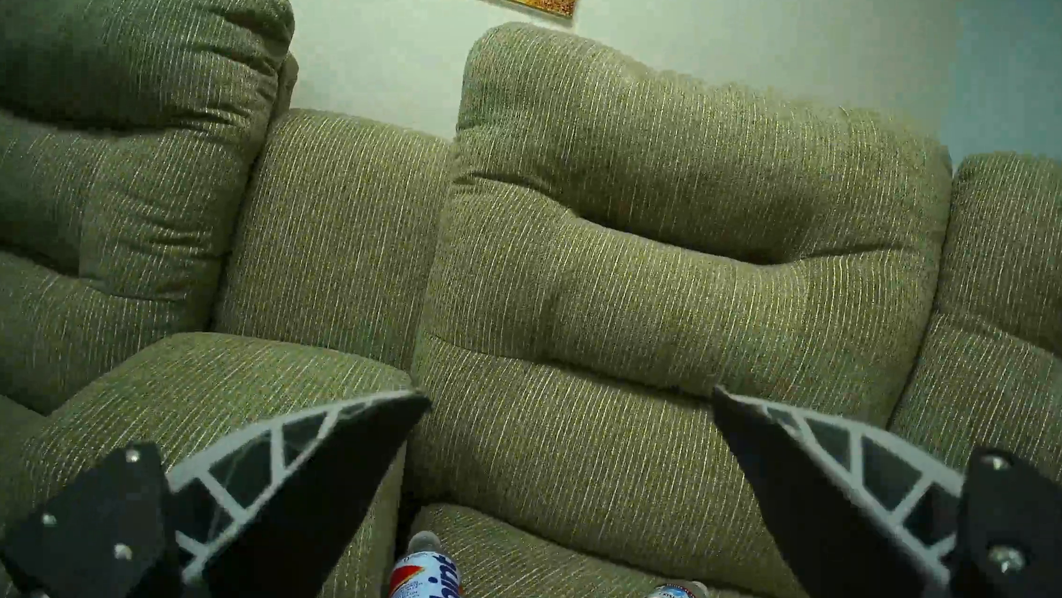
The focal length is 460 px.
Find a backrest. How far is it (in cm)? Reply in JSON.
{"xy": [652, 237], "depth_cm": 63.6}
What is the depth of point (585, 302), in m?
0.580
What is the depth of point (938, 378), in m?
0.491
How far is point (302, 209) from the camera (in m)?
0.645
